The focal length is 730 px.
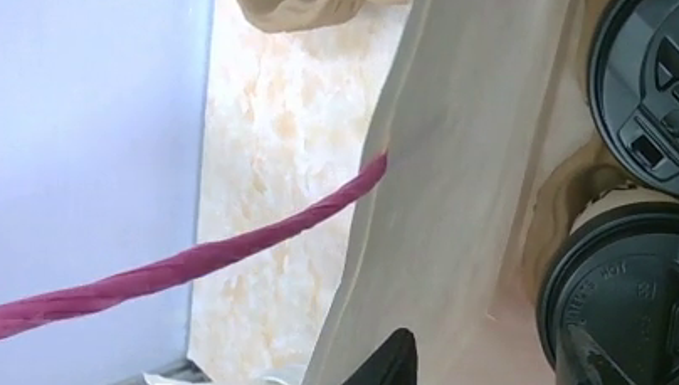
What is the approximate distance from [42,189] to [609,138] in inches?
22.48

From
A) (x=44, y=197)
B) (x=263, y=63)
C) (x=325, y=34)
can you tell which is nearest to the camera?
(x=325, y=34)

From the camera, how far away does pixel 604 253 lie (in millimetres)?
258

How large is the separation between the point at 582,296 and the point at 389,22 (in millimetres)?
311

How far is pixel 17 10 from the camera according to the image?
0.626 metres

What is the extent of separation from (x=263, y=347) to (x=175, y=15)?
31.8cm

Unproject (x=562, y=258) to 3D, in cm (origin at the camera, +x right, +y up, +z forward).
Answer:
(8.6, -2.5, 27.2)

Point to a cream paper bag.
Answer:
[484, 100]

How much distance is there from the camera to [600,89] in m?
0.255

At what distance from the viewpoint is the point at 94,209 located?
0.742 metres

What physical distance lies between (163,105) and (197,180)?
9.6cm

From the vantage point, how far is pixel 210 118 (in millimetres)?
726

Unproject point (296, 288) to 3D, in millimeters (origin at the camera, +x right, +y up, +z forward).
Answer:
(-36, -87, 673)

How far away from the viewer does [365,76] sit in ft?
1.822

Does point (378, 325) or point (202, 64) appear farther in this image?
point (202, 64)

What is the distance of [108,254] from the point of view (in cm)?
77.1

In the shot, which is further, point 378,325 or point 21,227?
point 21,227

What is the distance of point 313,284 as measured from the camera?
25.66 inches
